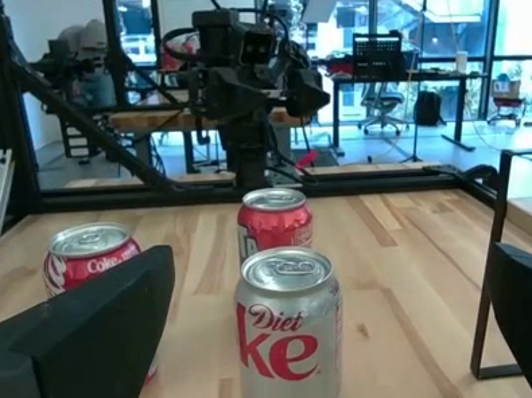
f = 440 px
fingertip-to-Diet Coke can @ 288,291 distance: 13 cm
fingertip-to-silver-and-red can @ 276,222 distance: 25 cm
